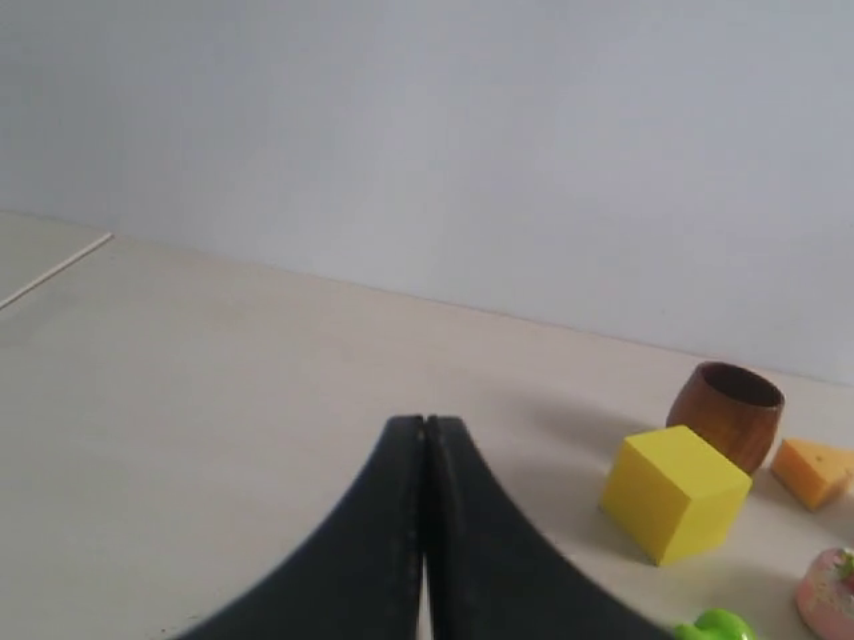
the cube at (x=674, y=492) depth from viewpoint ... 40.4 cm
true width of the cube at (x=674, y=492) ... 8.9 cm
